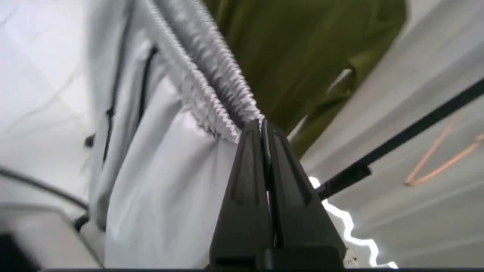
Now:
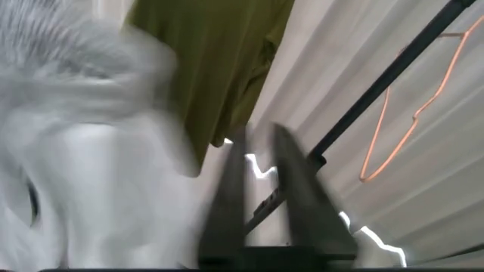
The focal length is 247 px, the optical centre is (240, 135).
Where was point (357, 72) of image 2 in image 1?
[424, 98]
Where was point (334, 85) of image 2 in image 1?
[395, 107]
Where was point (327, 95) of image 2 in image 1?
[385, 116]
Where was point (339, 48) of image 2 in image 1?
[409, 70]
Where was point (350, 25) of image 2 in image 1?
[428, 48]
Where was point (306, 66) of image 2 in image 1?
[370, 83]
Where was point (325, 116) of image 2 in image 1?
[378, 137]
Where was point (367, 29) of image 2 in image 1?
[446, 55]
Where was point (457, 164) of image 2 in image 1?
out of view
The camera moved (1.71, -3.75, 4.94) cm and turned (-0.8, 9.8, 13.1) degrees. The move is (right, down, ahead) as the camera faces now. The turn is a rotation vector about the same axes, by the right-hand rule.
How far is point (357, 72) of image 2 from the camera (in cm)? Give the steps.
Same point in image 1: (424, 98)
Lens distortion: small
Without the rotation = (424, 98) rotated by (0.8, -9.8, -13.1) degrees = (354, 66)
Shift in y = 66 - 72 = -6 px, too small to triangulate
Depth by eye ≈ 98.5 cm
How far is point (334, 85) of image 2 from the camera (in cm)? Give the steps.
Same point in image 1: (395, 107)
Lens distortion: small
Without the rotation = (395, 107) rotated by (0.8, -9.8, -13.1) degrees = (332, 79)
Shift in y = 79 - 85 = -6 px, too small to triangulate
Depth by eye ≈ 104.9 cm
